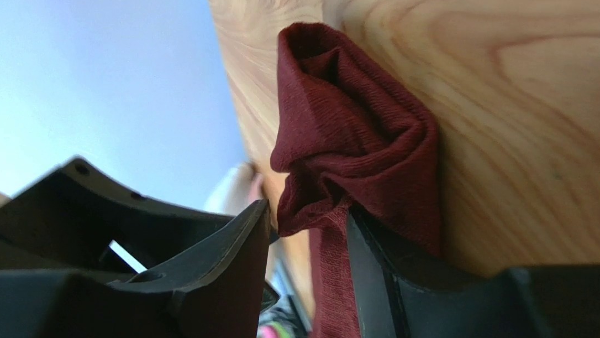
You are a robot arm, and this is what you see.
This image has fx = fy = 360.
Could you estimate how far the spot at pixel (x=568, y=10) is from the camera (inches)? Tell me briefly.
2 inches, roughly.
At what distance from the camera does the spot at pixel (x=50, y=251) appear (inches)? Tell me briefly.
I'd say 7 inches.
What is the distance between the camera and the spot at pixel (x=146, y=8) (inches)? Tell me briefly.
I'd say 19 inches.
